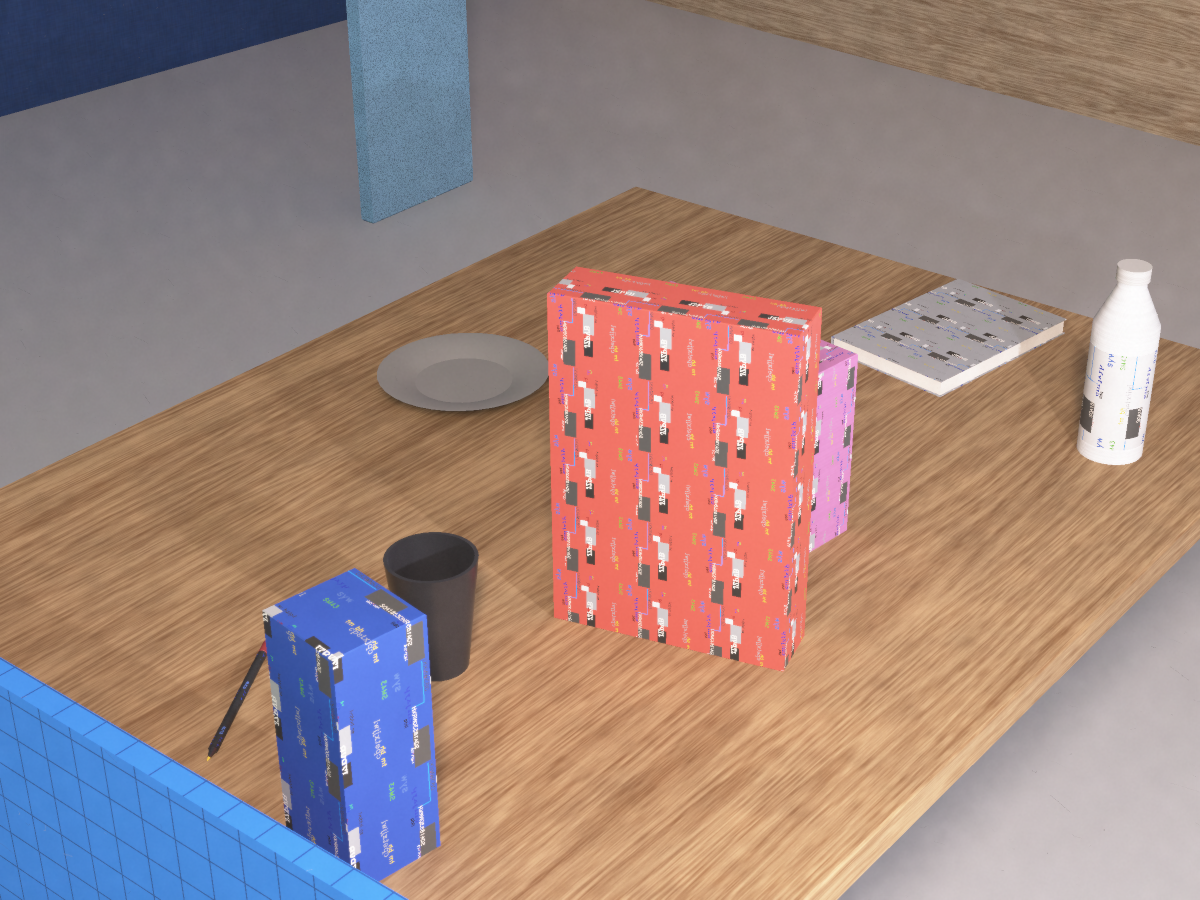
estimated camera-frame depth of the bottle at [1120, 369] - 1.72 meters
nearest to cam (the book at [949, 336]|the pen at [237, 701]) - the pen
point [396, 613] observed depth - 1.23 meters
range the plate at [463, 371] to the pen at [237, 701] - 0.57 meters
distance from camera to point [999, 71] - 4.72 meters
